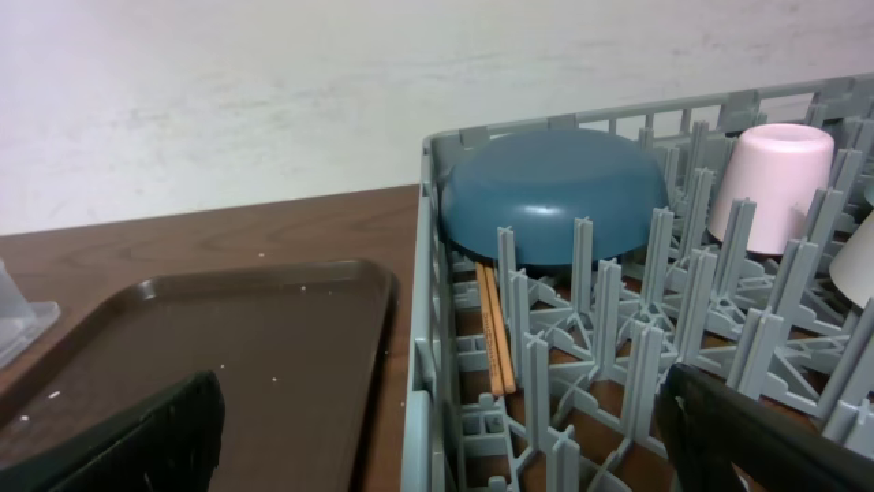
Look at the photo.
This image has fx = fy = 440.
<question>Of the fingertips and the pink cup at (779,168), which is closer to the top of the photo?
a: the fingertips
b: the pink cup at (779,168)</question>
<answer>b</answer>
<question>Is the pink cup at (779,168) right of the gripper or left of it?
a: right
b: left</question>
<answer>a</answer>
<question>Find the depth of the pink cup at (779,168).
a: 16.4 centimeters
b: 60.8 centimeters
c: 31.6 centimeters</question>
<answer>c</answer>
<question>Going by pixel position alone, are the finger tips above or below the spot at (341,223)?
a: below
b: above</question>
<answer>a</answer>
